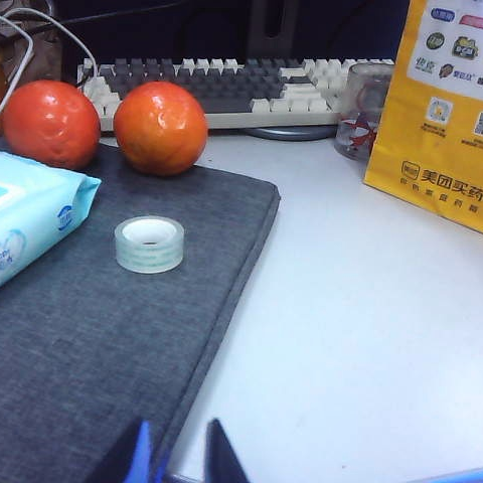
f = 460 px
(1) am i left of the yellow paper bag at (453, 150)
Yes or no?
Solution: Yes.
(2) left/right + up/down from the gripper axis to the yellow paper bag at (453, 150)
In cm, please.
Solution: Right: 20.5cm and down: 4.2cm.
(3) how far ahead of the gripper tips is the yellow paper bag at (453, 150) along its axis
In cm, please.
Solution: 32.1cm.
